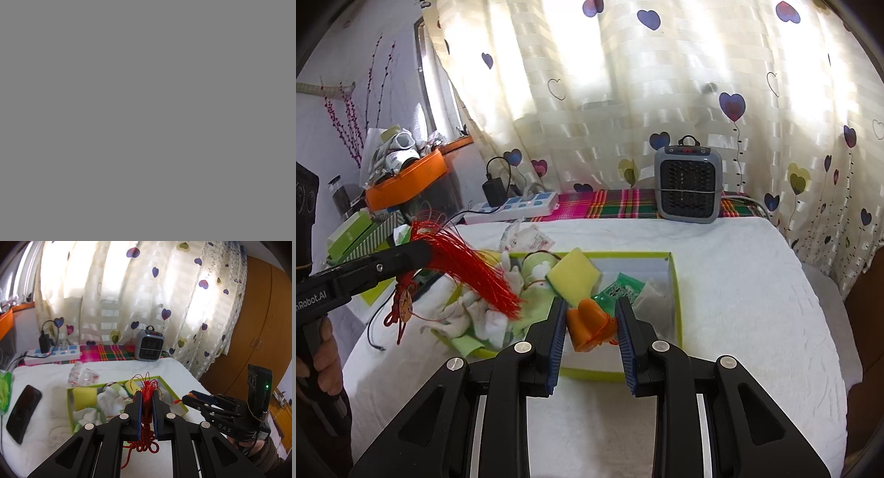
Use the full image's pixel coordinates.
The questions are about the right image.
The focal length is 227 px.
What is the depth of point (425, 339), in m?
0.25
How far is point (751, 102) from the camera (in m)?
0.30
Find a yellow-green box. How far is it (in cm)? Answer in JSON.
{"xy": [676, 294], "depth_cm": 21.5}
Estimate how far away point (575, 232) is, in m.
0.40
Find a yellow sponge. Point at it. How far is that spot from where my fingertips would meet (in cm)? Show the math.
Where the fingertips would meet: pixel (590, 308), depth ≈ 12.9 cm
Yellow sponge: pixel (573, 274), depth ≈ 24.0 cm
Ahead = object depth - fingertip depth = 24.0 - 12.9 = 11.1 cm
Right of the fingertips ≈ -1.6 cm
Down from the fingertips ≈ -0.7 cm
Distance = √(ahead² + right² + down²) = √(11.1² + (-1.6)² + (-0.7)²) = 11.2 cm
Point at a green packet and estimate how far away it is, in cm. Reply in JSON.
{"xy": [619, 290], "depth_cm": 24.4}
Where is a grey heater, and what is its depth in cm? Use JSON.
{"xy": [687, 189], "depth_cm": 33.9}
